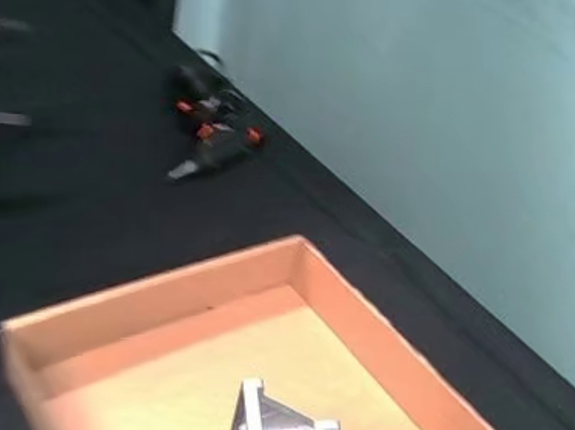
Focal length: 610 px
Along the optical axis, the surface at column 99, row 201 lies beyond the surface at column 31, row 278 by 3.0 in.
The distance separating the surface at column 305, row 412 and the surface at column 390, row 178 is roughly 22.6 in.
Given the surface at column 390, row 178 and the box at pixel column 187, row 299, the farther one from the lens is the surface at column 390, row 178.
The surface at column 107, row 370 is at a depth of 12.9 in.
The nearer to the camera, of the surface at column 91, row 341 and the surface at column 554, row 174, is the surface at column 91, row 341.
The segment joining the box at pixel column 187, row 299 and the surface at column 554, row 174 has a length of 19.2 in.
